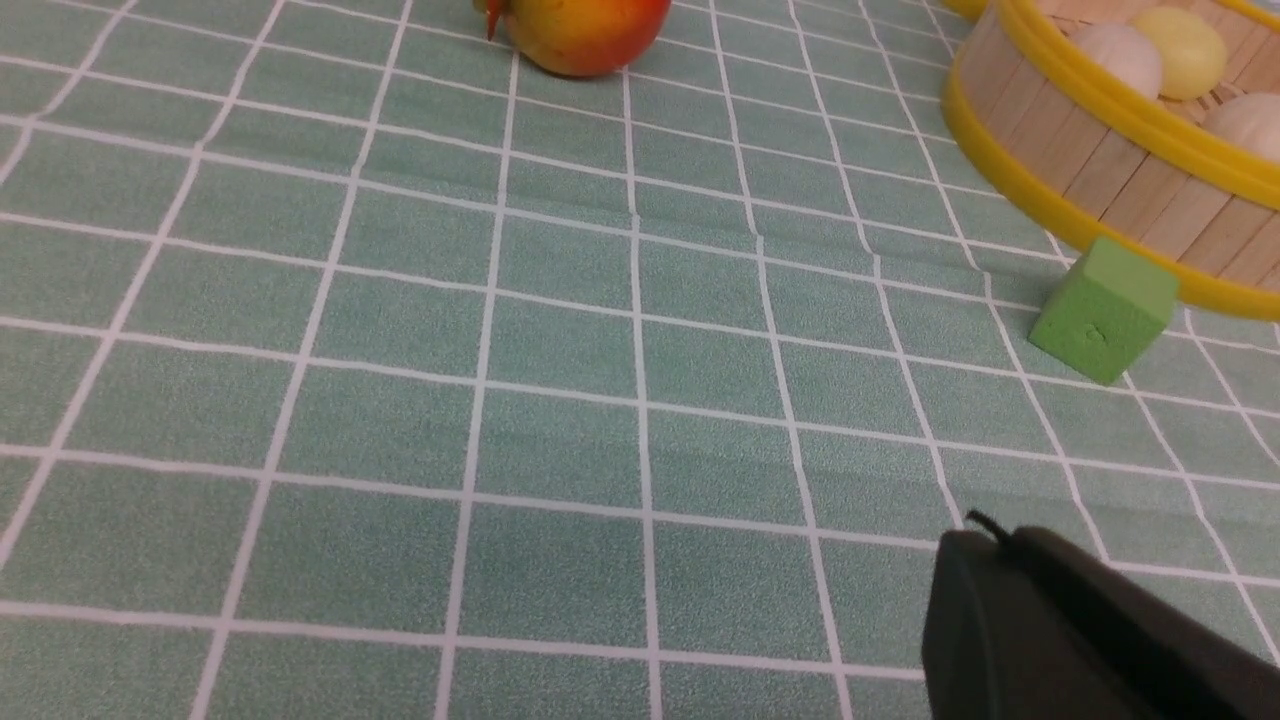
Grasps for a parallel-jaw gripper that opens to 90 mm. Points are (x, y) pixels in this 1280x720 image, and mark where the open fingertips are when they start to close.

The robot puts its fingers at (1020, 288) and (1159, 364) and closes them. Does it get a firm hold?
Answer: Yes

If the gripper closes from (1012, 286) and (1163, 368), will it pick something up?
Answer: Yes

